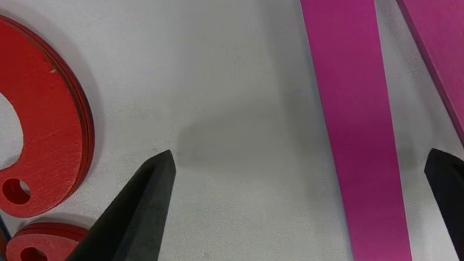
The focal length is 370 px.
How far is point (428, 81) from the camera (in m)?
0.120
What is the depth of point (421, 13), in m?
0.109
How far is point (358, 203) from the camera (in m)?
0.122
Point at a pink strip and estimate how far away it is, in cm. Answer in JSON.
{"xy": [340, 19], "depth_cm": 10.4}
